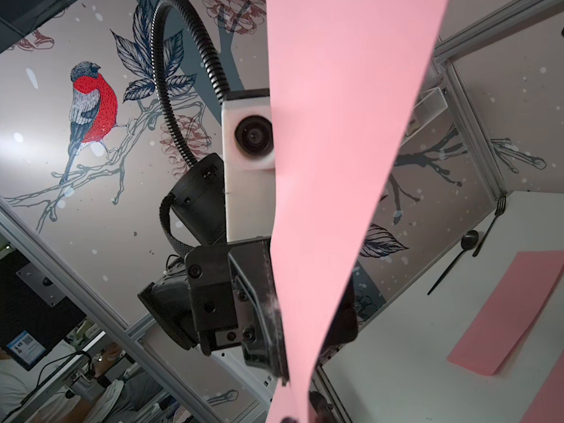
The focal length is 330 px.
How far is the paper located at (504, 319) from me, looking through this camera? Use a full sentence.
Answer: The paper located at (504, 319) lies at roughly 62.6 cm from the camera.
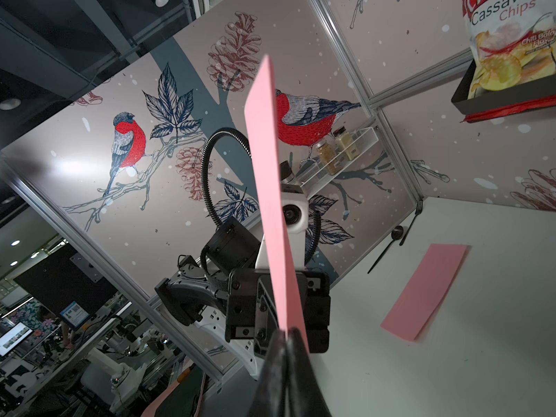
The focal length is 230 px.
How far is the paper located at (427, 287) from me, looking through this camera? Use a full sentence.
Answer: The paper located at (427, 287) lies at roughly 62.3 cm from the camera.
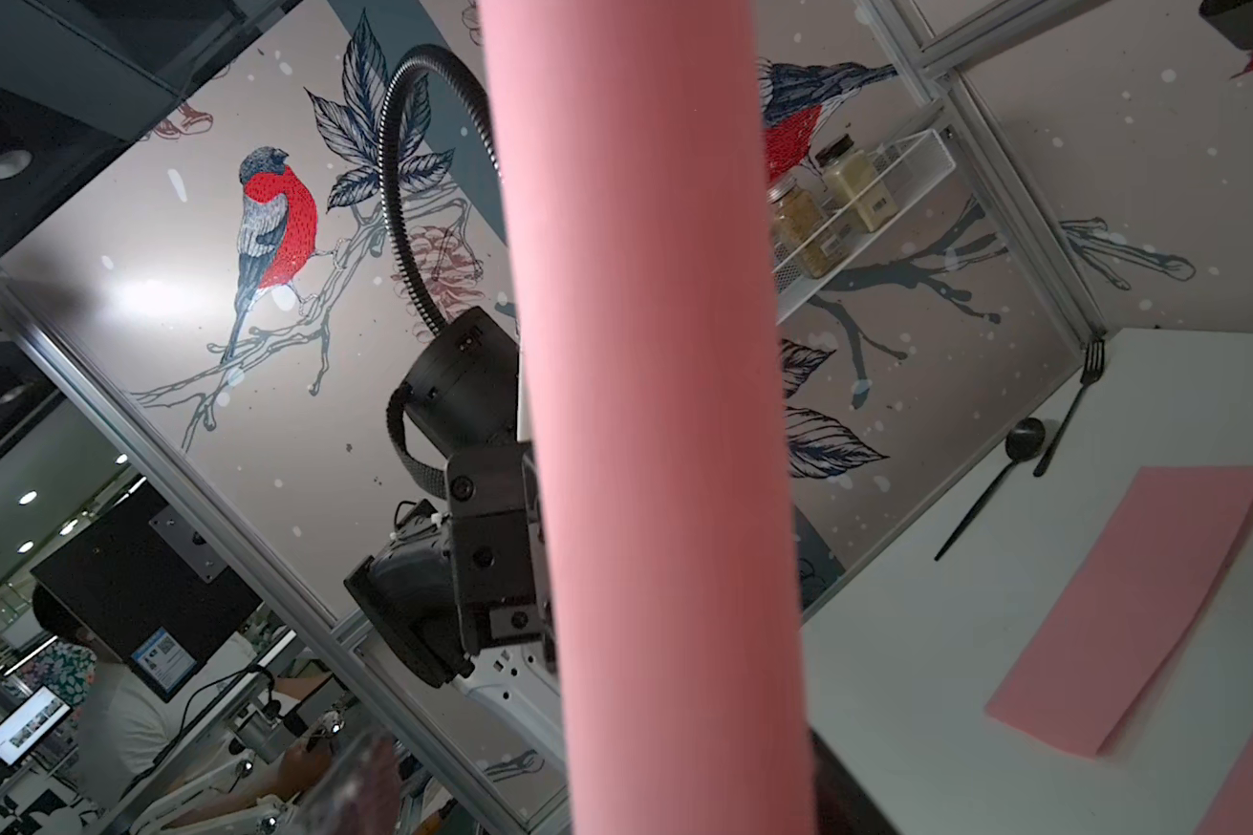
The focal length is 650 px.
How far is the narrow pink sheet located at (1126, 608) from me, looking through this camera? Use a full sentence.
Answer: The narrow pink sheet located at (1126, 608) lies at roughly 56.2 cm from the camera.
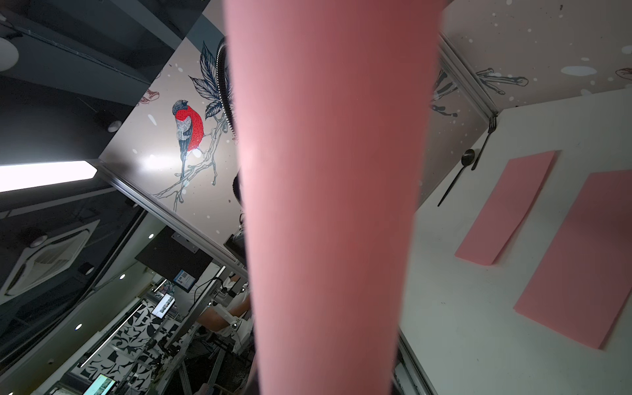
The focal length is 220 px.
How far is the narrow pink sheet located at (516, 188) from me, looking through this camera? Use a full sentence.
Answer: The narrow pink sheet located at (516, 188) lies at roughly 53.6 cm from the camera.
